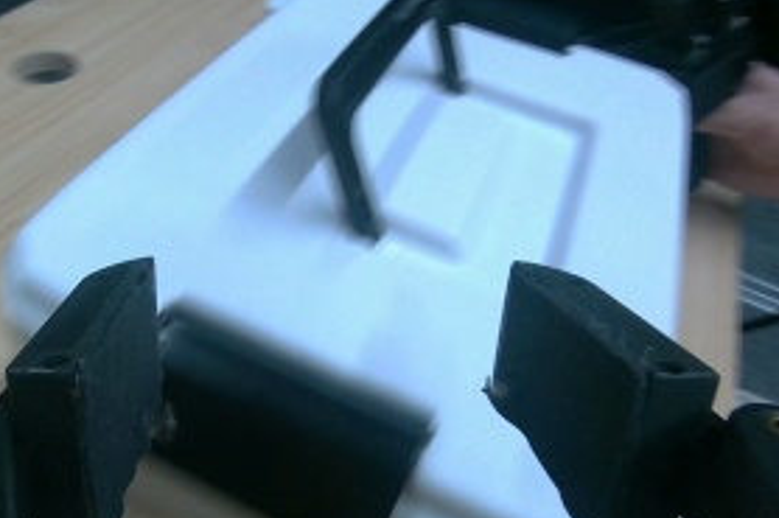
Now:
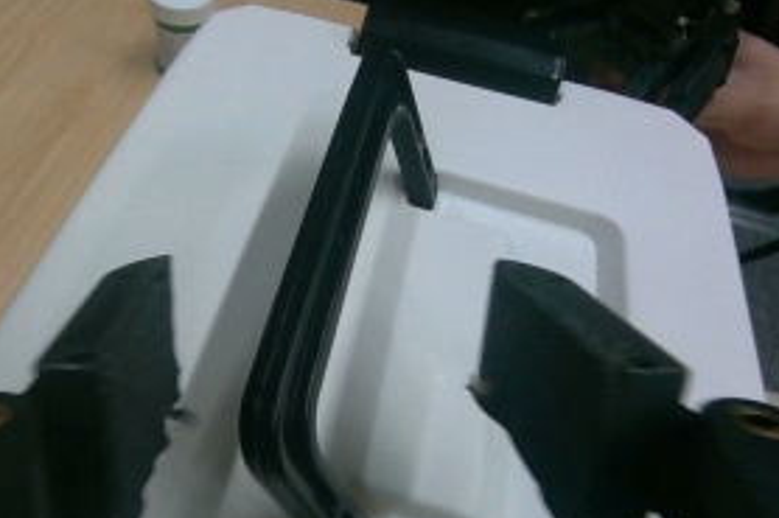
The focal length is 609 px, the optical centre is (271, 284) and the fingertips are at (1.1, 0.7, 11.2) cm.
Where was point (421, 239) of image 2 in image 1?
[440, 113]
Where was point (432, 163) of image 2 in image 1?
[466, 71]
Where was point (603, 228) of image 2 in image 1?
[576, 129]
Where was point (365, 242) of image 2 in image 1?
[400, 108]
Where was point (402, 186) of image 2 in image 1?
[440, 80]
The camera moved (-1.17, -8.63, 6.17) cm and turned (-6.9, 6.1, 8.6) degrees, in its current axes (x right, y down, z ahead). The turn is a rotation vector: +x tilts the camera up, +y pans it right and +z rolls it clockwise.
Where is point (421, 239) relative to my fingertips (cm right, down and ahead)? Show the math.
Match in image 1: (440, 113)
Lens distortion: small
With the camera's turn undone = (440, 113) rotated by (6.9, -6.1, -8.6) degrees = (345, 16)
Parallax in y = 16 - 239 = -223 px
Pixels from centre = 16 - 284 = -268 px
Depth = (focal length · move down - pixels from centre · move ahead) / parallax = (609 · (-8.63) - (-268) · 6.17) / (-223) = (-5255.67 - (-1653.56)) / (-223) = -3602.11 / (-223) = 16.2 cm
Right of the camera = (x - centre x) · depth / focal length = (421 - 271) · 16.2 / 609 = 4.0 cm
Down from the camera = (y - centre y) · depth / focal length = (239 - 284) · 16.2 / 609 = -1.2 cm
From the fingertips = (right, down, depth) - fingertips = (4.0, -1.2, 16.2) - (1.1, 0.7, 11.2) = (2.9, -1.9, 5.0) cm
Between the fingers? no
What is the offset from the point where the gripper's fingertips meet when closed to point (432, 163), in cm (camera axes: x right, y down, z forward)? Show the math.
Match in image 1: (466, 71)
Lens distortion: small
With the camera's turn undone = (466, 71) rotated by (6.9, -6.1, -8.6) degrees = (365, -32)
Parallax in y = -32 - 163 = -195 px
Pixels from centre = -32 - 284 = -316 px
Depth = (focal length · move down - pixels from centre · move ahead) / parallax = (609 · (-8.63) - (-316) · 6.17) / (-195) = (-5255.67 - (-1949.72)) / (-195) = -3305.95 / (-195) = 17.0 cm
Right of the camera = (x - centre x) · depth / focal length = (432 - 271) · 17.0 / 609 = 4.5 cm
Down from the camera = (y - centre y) · depth / focal length = (163 - 284) · 17.0 / 609 = -3.4 cm
From the fingertips = (right, down, depth) - fingertips = (4.5, -3.4, 17.0) - (1.1, 0.7, 11.2) = (3.4, -4.1, 5.8) cm
Between the fingers? no
